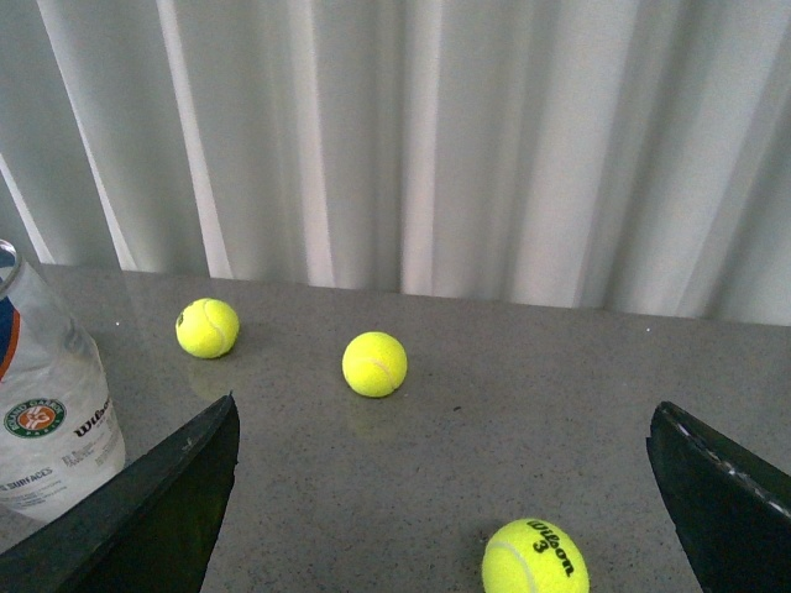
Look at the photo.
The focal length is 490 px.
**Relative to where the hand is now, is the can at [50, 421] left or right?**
Looks like left.

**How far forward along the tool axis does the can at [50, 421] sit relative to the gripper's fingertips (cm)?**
Around 14.8 centimeters forward.

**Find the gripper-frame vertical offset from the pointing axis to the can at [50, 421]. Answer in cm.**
The gripper should go 14.6 centimeters down.

